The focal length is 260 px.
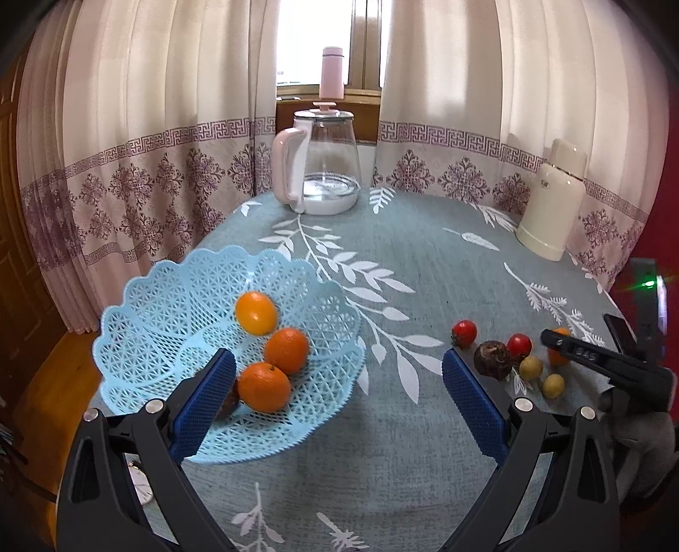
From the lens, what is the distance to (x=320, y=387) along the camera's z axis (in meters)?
0.181

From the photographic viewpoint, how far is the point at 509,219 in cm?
53.3

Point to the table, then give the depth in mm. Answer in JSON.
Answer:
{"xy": [425, 272], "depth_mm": 339}

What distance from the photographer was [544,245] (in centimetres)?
40.2

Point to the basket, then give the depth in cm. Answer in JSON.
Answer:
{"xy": [170, 297], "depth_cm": 22.3}

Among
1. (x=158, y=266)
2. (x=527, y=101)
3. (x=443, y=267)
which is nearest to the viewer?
(x=158, y=266)

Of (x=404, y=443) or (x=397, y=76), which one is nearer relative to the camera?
(x=404, y=443)

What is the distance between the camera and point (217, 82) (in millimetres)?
464

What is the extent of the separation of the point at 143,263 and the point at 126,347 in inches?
35.27

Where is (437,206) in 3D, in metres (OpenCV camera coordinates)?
(0.221, -0.159, 0.533)

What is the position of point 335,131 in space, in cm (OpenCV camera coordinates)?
(-0.4, -25.8, 40.9)

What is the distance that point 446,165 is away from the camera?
0.594 meters

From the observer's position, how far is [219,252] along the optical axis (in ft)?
0.842

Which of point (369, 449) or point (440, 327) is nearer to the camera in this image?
point (369, 449)

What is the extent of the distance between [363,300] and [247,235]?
208 millimetres

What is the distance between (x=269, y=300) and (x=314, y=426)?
131mm

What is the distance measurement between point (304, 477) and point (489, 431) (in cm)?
13.4

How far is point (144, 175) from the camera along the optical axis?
56.3 centimetres

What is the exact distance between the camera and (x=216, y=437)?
0.453 ft
